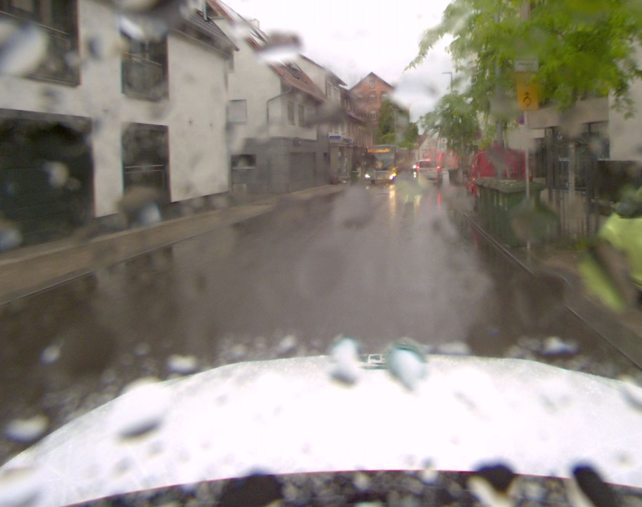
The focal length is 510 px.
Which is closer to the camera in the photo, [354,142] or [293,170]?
[293,170]

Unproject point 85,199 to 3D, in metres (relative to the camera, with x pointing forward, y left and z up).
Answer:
(11.83, 5.18, 1.25)

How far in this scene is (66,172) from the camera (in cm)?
1160

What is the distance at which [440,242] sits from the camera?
31.5ft

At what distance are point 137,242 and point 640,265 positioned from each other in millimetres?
9519

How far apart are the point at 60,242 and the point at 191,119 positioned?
6.28 m

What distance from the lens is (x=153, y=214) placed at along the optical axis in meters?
14.3

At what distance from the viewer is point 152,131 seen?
14423 mm

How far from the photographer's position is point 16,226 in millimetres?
10371

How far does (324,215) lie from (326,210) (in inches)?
80.1

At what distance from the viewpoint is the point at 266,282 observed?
22.8 ft

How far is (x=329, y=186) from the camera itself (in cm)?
3405

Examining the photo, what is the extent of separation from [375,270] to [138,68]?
382 inches

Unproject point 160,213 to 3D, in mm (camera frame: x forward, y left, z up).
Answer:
(14756, 4431, 1183)

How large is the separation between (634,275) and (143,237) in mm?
9892

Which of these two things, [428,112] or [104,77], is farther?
[428,112]

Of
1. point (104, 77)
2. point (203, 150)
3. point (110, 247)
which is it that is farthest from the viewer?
point (203, 150)

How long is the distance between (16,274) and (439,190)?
33146mm

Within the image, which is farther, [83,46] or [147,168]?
[147,168]

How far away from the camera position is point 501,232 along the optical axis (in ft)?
31.4

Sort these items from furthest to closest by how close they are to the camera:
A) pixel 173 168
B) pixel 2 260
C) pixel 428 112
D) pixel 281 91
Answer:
pixel 428 112 > pixel 281 91 > pixel 173 168 > pixel 2 260

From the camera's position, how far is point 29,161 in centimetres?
1059

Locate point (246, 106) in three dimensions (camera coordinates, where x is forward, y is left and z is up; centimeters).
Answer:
(2653, 391, 770)
